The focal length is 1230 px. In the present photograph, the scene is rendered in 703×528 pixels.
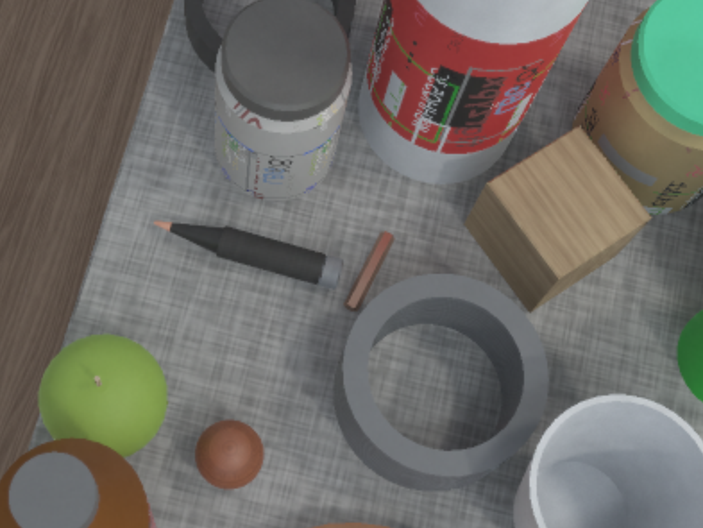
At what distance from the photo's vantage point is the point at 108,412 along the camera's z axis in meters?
0.561

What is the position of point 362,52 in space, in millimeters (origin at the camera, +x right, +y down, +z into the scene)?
(6, -119, 697)

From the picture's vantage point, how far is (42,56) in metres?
1.408

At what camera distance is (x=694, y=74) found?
588 mm

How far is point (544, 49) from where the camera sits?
54.7 cm

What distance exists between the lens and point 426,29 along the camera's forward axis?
543mm

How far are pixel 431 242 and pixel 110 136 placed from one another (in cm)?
79.7

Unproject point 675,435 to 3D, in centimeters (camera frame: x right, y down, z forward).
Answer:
(14.8, 7.8, 56.4)

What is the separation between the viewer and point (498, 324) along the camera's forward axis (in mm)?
608

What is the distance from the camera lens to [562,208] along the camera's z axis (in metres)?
0.613

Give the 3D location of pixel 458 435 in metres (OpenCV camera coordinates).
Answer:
(0.055, 0.088, 0.632)

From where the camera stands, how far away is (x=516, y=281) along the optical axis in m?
0.649

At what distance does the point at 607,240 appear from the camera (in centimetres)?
61.0
